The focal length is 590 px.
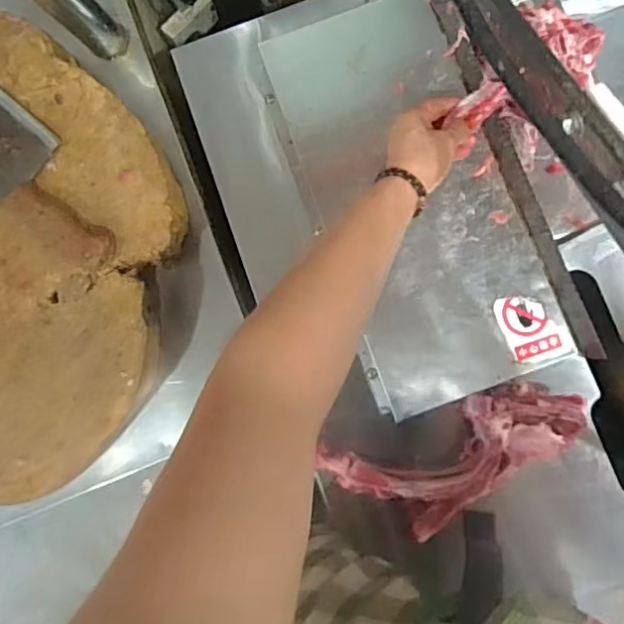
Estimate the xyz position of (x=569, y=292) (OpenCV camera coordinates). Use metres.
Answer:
(0.275, -0.027, 0.629)

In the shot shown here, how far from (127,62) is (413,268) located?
0.467 meters

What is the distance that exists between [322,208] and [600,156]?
321 mm

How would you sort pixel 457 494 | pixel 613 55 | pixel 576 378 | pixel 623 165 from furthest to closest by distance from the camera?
pixel 613 55 → pixel 576 378 → pixel 457 494 → pixel 623 165

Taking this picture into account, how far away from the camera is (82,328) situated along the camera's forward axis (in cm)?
65.4

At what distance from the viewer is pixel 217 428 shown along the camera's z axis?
0.366 meters

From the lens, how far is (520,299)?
25.47 inches

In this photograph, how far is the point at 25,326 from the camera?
65.6 centimetres

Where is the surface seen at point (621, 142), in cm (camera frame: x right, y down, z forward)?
(22.5, -12.4, 40.5)

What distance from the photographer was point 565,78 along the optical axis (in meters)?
0.436

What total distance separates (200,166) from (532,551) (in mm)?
616

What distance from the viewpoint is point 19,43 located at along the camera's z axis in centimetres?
62.7

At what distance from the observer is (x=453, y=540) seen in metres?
0.783

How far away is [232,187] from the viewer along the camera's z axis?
2.393ft

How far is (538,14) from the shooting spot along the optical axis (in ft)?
2.013

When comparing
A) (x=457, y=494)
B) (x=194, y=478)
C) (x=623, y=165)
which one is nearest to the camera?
(x=194, y=478)

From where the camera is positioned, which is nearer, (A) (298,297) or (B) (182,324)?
(A) (298,297)

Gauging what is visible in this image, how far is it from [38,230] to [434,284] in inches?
16.89

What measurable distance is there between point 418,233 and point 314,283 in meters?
0.247

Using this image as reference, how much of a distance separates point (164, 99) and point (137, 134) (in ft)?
0.425

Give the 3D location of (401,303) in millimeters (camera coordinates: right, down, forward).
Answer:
(99, -16, 657)

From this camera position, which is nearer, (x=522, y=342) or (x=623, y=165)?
(x=623, y=165)

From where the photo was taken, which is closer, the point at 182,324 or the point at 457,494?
the point at 457,494
